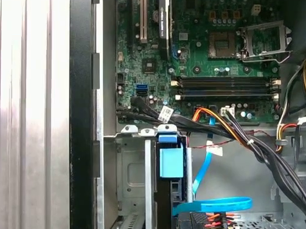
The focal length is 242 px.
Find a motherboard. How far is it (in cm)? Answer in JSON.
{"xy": [226, 48], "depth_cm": 36.3}
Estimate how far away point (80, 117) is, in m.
0.201
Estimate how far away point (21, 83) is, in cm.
37.8
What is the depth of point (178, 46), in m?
0.364
